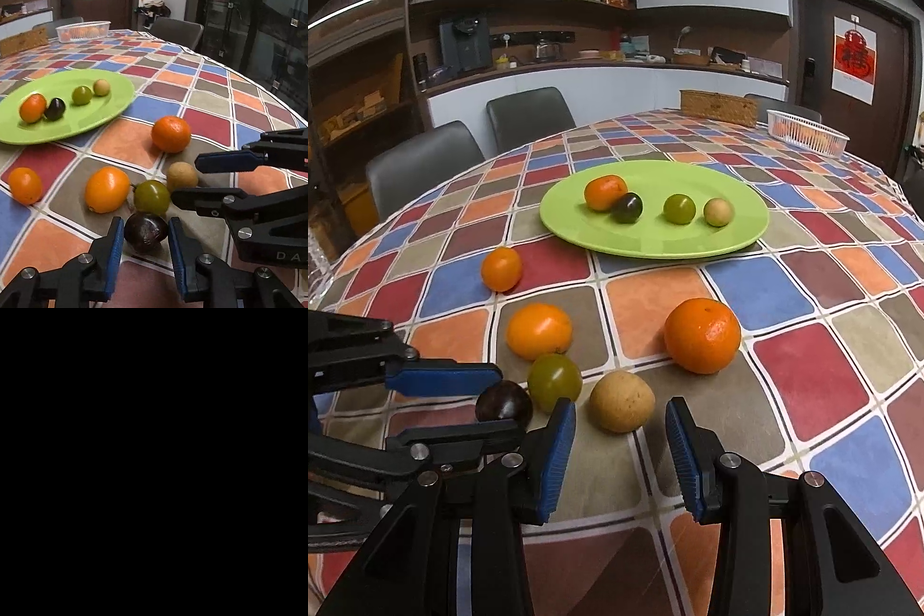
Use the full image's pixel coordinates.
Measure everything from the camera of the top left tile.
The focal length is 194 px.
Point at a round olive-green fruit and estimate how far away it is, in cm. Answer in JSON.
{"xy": [151, 197], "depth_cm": 13.5}
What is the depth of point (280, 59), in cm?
89.9
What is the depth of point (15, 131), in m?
0.19
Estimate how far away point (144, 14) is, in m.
1.58
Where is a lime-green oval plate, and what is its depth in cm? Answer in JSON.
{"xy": [97, 119], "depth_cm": 20.2}
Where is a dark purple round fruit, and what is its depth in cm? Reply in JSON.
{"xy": [146, 233], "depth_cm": 11.5}
